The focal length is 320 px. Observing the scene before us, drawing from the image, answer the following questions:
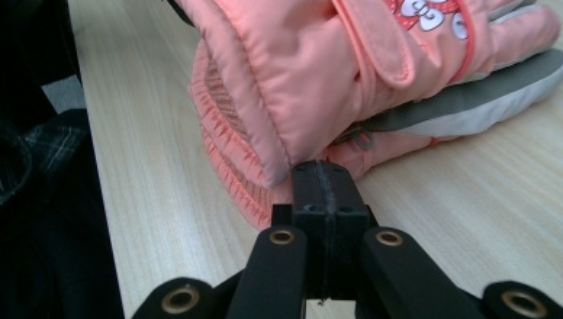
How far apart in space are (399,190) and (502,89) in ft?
0.261

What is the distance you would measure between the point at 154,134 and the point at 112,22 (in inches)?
7.29

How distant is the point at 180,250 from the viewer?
171 millimetres

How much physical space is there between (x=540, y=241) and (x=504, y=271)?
2.3 centimetres

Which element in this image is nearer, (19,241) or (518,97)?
(518,97)

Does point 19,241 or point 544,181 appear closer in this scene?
point 544,181

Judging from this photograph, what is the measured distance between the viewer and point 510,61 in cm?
16.4

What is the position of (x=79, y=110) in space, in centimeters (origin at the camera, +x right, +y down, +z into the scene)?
(-21.9, -5.3, 34.2)

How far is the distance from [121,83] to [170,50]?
51 millimetres

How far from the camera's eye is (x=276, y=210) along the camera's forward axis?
0.088 meters

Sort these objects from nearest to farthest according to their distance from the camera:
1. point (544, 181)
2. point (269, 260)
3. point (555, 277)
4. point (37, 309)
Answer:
point (269, 260)
point (555, 277)
point (544, 181)
point (37, 309)

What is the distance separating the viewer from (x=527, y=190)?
15.1cm

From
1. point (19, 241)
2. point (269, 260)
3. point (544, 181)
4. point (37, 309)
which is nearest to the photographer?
point (269, 260)

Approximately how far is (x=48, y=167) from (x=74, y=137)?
0.120ft

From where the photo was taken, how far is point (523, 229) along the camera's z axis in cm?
14.2

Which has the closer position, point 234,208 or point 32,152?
point 234,208

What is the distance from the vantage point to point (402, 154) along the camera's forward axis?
17.5 cm

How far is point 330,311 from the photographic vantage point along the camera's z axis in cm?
13.6

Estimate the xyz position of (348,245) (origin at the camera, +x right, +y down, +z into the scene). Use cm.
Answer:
(1.6, 2.1, 7.6)

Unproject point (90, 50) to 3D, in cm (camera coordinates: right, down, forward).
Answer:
(-18.5, -10.7, 30.8)

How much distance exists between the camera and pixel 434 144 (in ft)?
0.566

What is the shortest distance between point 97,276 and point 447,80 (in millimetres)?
287

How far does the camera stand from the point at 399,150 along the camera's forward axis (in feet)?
0.552
